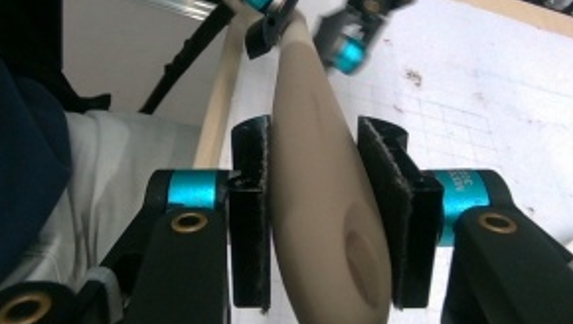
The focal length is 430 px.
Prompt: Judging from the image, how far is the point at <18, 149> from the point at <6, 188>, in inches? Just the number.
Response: 1.2

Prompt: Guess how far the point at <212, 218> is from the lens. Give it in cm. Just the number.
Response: 7.2

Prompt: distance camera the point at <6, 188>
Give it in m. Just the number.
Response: 0.278

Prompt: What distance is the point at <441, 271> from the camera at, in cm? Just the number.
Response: 30.3

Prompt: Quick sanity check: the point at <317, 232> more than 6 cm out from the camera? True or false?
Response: true

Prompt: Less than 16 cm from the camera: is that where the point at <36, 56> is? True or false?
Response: false

